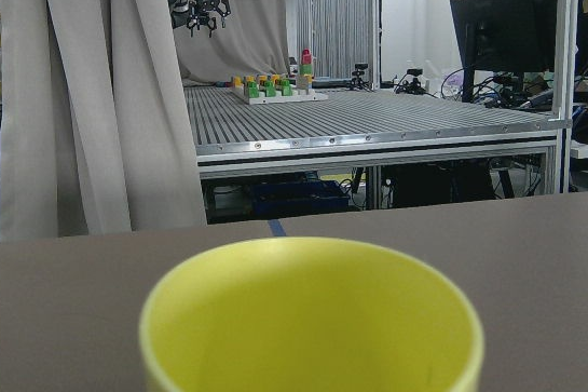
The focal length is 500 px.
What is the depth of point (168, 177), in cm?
93.9
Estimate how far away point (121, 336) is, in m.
0.275
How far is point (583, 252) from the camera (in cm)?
35.6
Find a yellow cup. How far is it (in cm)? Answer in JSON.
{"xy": [279, 313], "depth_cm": 15.8}
